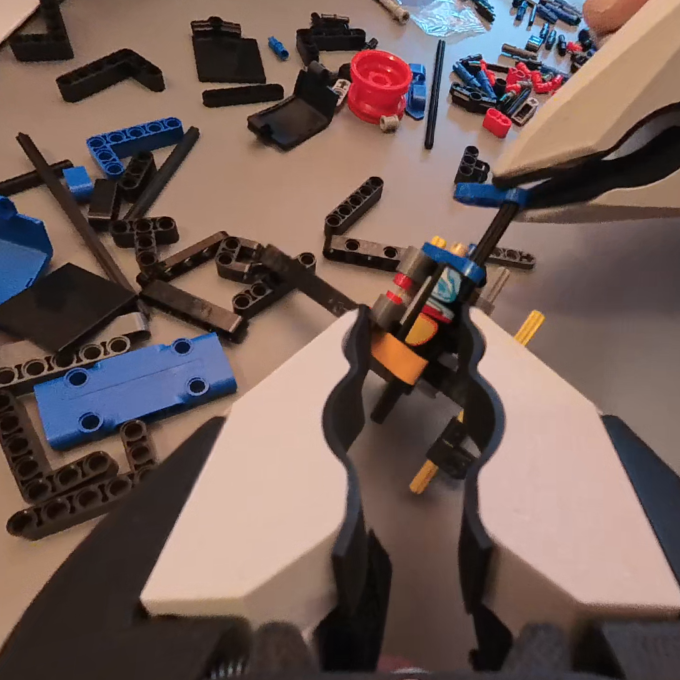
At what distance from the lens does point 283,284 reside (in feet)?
0.66

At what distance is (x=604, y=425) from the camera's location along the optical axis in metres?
0.08

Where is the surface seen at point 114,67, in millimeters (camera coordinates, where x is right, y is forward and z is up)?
(-97, 254, 122)

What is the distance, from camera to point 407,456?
17.7 centimetres

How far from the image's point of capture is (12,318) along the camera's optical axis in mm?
184

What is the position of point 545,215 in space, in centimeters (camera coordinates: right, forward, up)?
(5.7, 13.1, 3.4)

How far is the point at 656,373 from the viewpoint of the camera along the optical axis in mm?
204

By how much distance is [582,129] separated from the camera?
0.382 feet

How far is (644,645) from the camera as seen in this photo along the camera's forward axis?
52 mm

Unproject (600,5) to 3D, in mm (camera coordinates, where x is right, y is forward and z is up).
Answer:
(70, 128, 88)

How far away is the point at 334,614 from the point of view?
0.15 meters

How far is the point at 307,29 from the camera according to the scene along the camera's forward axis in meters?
0.30
